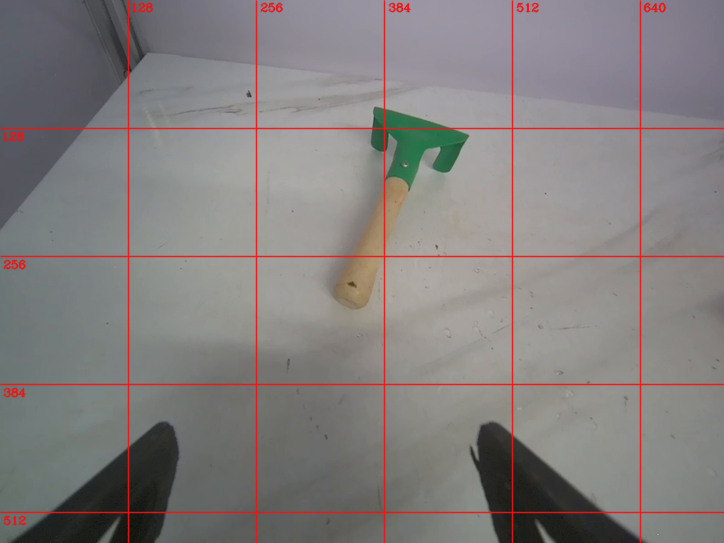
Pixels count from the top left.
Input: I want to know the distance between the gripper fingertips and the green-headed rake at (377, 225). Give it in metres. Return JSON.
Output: {"estimate_m": 0.127}
